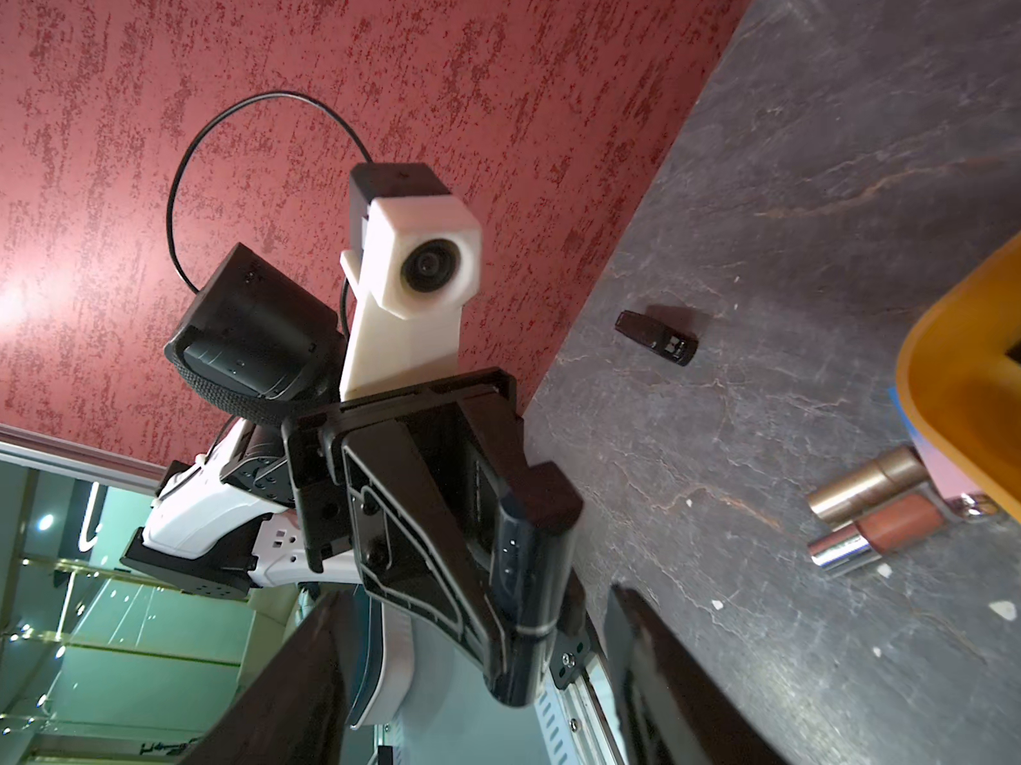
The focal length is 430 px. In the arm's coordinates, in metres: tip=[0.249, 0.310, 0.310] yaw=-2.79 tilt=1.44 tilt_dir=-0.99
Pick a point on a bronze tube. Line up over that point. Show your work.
Bronze tube: at (870, 483)
Spot straight below the gripper: right of the image
Error right in the image ≈ 0.013 m, after correcting for the viewing angle (in raw pixels, the point is left of the landing spot)
Error up in the image ≈ 0.125 m
Image right, in the arm's axes = (cos(yaw), sin(yaw)) = (cos(-2.79), sin(-2.79)) = (-0.939, -0.344)
Image up, in the arm's axes = (-sin(yaw), cos(yaw)) = (0.344, -0.939)
Move = error right × image right + error up × image up = 0.013 × (-0.939, -0.344) + 0.125 × (0.344, -0.939) = (0.031, -0.122) m
Goal = tip + move = (0.249, 0.310) + (0.031, -0.122) = (0.280, 0.188) m
Distance to move = √(0.031² + (-0.122)²) = 0.126 m
Lined up already (within 0.02 m)? 0.126 ≥ 0.02, so no
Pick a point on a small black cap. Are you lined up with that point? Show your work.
Small black cap: at (655, 333)
Spot straight below the gripper: right of the image
Error right in the image ≈ -0.054 m
Error up in the image ≈ 0.323 m
Image right, in the arm's axes = (cos(yaw), sin(yaw)) = (cos(-2.79), sin(-2.79)) = (-0.939, -0.344)
Image up, in the arm's axes = (-sin(yaw), cos(yaw)) = (0.344, -0.939)
Move = error right × image right + error up × image up = -0.054 × (-0.939, -0.344) + 0.323 × (0.344, -0.939) = (0.162, -0.285) m
Goal = tip + move = (0.249, 0.310) + (0.162, -0.285) = (0.411, 0.025) m
Distance to move = √(0.162² + (-0.285)²) = 0.328 m
Lined up (within 0.02 m)? 0.328 ≥ 0.02, so no
